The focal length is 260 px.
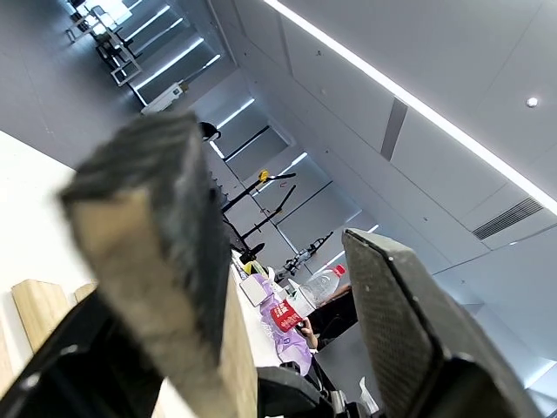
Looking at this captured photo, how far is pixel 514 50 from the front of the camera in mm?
1520

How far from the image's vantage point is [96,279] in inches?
1.81

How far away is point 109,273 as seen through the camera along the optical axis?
0.045 m

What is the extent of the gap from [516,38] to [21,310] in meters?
2.316

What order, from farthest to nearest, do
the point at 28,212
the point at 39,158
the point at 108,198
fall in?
the point at 39,158, the point at 28,212, the point at 108,198

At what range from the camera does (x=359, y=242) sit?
79mm

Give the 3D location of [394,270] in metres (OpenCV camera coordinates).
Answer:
(0.027, 0.011, 0.062)

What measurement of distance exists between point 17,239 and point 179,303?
347mm

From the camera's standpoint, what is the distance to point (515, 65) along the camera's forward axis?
61.57 inches

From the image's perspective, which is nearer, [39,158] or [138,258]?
[138,258]

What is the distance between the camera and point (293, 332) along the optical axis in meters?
0.827

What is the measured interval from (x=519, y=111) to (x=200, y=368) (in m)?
2.414

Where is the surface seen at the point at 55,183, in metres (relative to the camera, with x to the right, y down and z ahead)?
(-0.340, -0.060, 0.403)

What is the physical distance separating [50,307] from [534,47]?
227.9 cm

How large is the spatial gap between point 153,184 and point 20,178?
43.9cm

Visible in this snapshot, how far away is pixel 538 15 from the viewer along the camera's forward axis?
1.319 meters

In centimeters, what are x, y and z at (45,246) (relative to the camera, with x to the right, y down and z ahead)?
(-27.2, 2.8, 30.8)

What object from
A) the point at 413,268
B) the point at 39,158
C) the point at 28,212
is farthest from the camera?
the point at 39,158

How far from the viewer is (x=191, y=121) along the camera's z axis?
60 mm

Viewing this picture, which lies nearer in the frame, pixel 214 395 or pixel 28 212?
pixel 214 395

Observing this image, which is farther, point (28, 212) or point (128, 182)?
point (28, 212)

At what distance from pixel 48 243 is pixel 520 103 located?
2.403 metres

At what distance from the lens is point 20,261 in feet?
0.877
